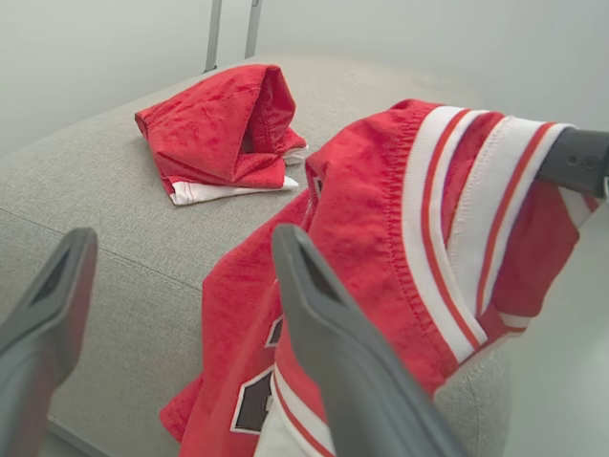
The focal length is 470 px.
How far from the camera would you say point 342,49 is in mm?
1353

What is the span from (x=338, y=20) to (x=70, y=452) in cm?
122.1

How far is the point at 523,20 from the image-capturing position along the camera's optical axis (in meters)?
1.18

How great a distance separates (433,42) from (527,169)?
3.846ft

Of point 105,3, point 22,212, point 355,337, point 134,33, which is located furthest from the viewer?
point 134,33

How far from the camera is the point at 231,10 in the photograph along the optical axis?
1.41 m

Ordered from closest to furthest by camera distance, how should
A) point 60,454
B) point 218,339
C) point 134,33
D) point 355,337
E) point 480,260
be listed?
point 355,337 → point 480,260 → point 218,339 → point 60,454 → point 134,33

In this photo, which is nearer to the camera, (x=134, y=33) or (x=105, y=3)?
(x=105, y=3)

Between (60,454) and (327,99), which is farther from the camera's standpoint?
(327,99)

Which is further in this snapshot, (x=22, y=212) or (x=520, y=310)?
(x=22, y=212)

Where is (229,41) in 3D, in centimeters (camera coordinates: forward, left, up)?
(145.6, 23.1, 60.0)

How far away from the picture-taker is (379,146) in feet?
0.72

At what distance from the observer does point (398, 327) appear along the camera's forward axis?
209 millimetres

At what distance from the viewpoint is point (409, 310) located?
0.688 feet

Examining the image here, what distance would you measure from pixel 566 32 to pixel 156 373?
1200mm

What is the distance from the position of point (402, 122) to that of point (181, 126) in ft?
0.85

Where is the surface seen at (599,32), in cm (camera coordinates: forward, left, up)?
(114.6, -64.2, 43.5)

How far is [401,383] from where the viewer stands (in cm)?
6.7

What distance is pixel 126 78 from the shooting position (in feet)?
3.58

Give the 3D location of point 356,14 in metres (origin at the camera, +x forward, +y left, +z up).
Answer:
(1.299, -0.140, 0.582)

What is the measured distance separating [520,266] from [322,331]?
0.16 m

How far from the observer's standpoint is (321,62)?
0.96m

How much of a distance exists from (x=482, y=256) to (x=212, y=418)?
18.6 cm
